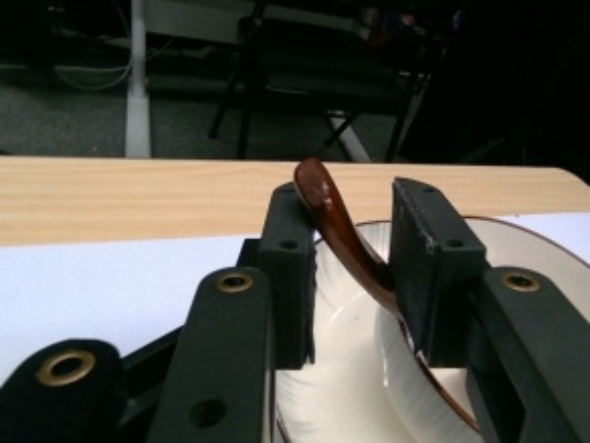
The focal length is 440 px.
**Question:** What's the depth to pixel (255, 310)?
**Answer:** ~66mm

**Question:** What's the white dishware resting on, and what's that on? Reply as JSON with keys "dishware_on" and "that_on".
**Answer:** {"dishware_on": "white sheet", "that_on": "light wood table"}

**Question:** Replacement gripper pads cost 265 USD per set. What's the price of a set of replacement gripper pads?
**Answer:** A set of replacement gripper pads costs 265 USD.

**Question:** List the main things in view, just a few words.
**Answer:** Gripper jaws, brown utensil, white dishes, table, chair

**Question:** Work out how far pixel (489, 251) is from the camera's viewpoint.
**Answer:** ~202mm

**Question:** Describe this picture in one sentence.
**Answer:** A black two-jaw gripper is positioned around a glossy brown curved utensil handle above white dishes with brown rims, on a light wood table with a dark chair behind it.

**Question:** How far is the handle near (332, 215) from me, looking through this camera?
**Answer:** ~93mm

